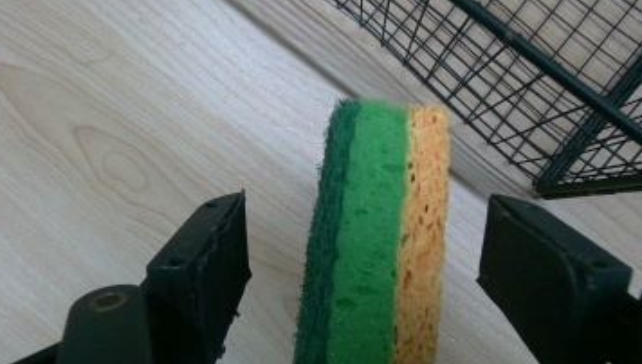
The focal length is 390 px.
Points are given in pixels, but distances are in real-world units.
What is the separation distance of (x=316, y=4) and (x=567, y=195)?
0.136 metres

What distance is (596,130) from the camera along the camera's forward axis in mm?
170

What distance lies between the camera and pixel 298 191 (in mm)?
178

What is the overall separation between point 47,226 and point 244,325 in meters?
0.102

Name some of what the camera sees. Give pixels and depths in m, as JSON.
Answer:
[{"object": "sponge", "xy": [374, 267], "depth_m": 0.075}]

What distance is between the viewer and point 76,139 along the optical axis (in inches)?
7.30

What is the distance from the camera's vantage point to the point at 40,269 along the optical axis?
18.1 centimetres

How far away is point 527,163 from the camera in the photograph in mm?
173

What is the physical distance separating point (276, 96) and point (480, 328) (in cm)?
13.8

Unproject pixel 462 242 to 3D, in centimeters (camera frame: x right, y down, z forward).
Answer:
(6.3, 2.7, 17.1)

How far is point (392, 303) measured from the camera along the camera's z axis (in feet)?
0.241

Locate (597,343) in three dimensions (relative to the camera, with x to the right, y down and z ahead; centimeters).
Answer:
(4.8, 2.8, 6.5)

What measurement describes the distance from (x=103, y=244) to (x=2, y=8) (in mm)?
124

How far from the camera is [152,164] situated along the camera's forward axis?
0.598ft

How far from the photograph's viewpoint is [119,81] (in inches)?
7.36
